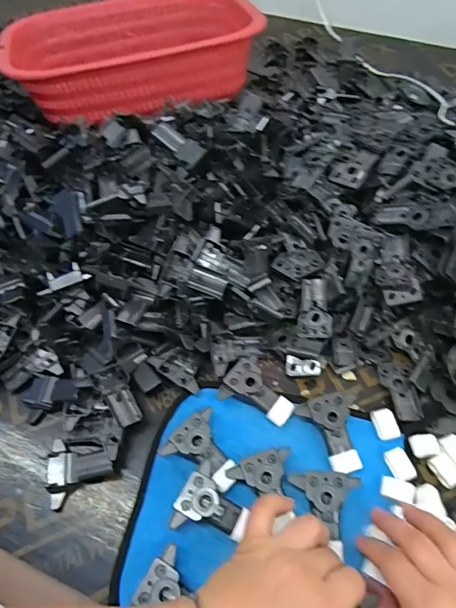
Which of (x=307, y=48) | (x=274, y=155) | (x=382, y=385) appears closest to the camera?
(x=382, y=385)

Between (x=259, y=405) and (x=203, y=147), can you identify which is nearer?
(x=259, y=405)

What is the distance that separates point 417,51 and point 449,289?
531 mm

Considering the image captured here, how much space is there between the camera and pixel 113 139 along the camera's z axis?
1.536ft

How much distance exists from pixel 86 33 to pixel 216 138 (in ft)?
1.320

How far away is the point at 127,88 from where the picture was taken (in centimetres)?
56.7

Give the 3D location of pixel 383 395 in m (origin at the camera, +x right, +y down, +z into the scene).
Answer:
(0.150, 0.089, 0.429)

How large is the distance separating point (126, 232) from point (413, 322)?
30.6 cm

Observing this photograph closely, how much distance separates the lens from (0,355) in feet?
1.420

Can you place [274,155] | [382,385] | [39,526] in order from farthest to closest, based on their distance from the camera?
[274,155], [382,385], [39,526]

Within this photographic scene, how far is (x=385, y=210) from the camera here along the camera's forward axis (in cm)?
45.6

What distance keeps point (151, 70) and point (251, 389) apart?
413 millimetres

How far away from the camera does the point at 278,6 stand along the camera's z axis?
1.487m

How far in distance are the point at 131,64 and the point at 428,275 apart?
0.423m

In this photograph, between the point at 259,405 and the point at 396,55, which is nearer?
the point at 259,405

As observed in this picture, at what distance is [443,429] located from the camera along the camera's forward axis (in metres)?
0.402

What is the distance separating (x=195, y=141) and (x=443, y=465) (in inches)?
15.11

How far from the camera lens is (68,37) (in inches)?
26.69

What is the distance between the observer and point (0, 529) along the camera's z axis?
0.378 meters

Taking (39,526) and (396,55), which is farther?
(396,55)

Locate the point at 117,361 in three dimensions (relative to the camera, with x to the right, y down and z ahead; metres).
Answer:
(-0.107, 0.055, 0.432)

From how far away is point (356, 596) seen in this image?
28.7 centimetres

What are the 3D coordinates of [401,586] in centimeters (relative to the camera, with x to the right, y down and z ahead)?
(11.6, 18.9, 29.7)
